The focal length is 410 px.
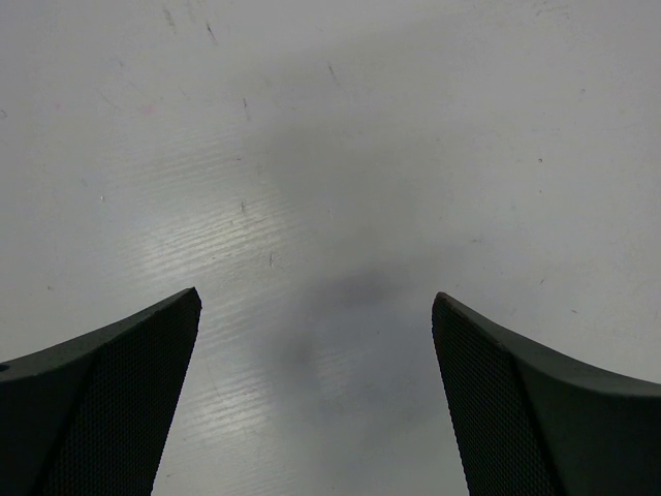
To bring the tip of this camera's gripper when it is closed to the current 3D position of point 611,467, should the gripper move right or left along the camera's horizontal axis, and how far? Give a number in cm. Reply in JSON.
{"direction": "right", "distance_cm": 4.7}

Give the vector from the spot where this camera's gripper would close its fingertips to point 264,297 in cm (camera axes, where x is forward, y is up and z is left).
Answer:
(11.8, -1.3, 3.6)

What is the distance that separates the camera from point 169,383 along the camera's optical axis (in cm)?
12.3

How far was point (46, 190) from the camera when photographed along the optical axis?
0.256m

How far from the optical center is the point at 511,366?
0.272 ft

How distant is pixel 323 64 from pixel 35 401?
261mm

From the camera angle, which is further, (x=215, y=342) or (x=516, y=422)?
(x=215, y=342)

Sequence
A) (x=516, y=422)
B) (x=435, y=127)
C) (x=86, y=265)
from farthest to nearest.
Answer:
(x=435, y=127) > (x=86, y=265) > (x=516, y=422)

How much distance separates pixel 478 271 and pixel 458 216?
4.1cm

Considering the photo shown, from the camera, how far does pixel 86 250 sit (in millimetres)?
257

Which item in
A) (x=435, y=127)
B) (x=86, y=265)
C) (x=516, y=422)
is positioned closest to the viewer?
(x=516, y=422)

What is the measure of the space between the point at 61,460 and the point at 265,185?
8.31 inches

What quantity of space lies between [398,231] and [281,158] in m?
0.093

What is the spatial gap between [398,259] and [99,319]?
0.199 metres

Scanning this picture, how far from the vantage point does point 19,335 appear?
252 millimetres

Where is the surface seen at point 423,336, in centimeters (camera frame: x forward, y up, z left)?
(27.6, -5.9, -6.5)

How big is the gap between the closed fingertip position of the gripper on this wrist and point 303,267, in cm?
12.1

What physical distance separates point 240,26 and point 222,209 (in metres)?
0.124

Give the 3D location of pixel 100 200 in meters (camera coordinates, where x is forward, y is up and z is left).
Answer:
(0.259, 0.032, 0.147)

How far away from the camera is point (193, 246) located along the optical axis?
0.864 ft

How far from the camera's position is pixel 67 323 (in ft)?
0.836

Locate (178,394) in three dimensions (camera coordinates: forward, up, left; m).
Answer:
(0.131, -0.047, 0.049)

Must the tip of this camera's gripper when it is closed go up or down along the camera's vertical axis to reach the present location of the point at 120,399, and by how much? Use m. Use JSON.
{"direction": "down", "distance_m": 0.018}

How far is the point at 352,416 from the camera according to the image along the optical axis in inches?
10.63

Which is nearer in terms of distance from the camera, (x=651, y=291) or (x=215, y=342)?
(x=215, y=342)

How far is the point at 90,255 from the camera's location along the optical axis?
257mm
